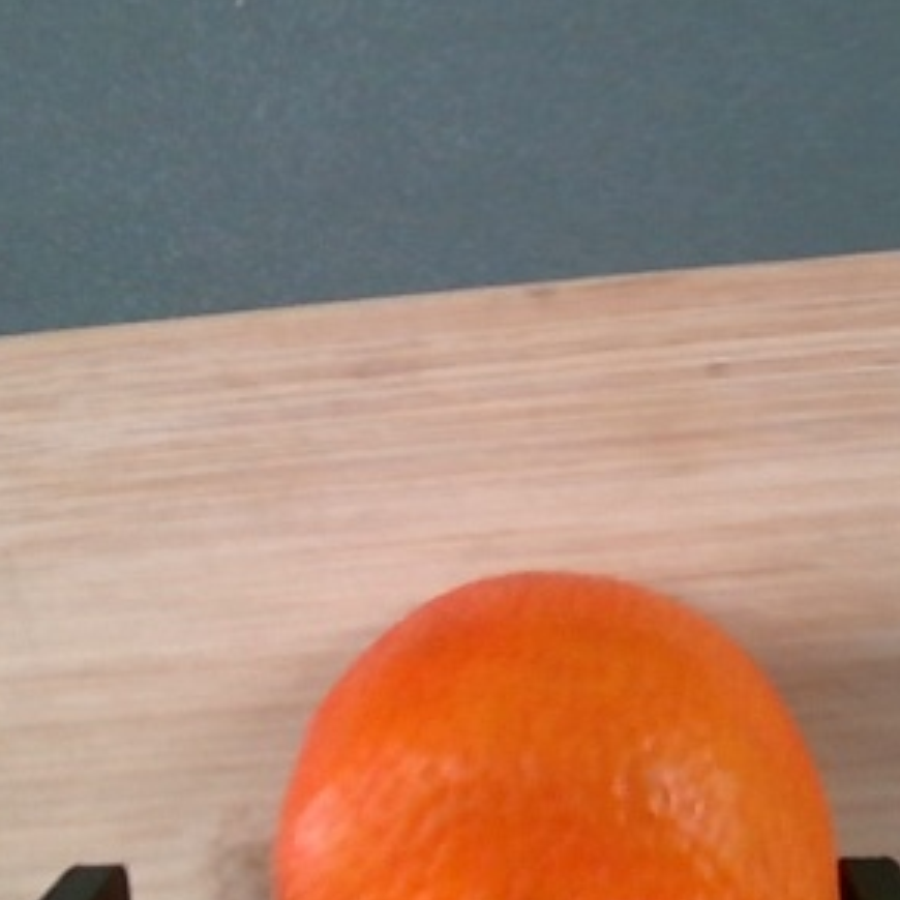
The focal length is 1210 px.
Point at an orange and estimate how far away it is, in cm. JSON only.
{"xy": [560, 858], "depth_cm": 11.8}
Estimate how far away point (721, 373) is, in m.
0.17
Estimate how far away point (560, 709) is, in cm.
12.4
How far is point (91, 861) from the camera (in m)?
0.18
